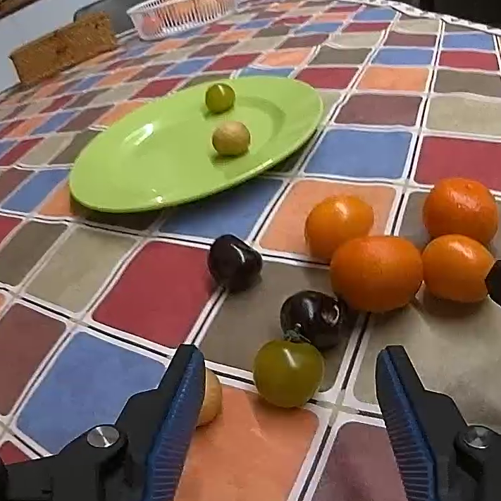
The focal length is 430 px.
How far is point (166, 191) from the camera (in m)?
0.29
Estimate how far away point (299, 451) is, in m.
0.15
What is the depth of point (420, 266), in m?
0.18
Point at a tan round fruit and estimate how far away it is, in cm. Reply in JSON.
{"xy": [230, 136], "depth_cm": 31.0}
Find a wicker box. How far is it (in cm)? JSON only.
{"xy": [81, 41], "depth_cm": 84.0}
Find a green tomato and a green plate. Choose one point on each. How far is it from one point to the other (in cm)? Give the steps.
Green tomato: pixel (288, 371), depth ≈ 15.8 cm
Green plate: pixel (155, 158), depth ≈ 35.2 cm
Gap in the image plane ≈ 16.6 cm
Depth gap = 35.2 - 15.8 = 19.4 cm
Distance = √(gap in the image plane² + depth gap²) = √(16.6² + 19.4²) = 25.5 cm
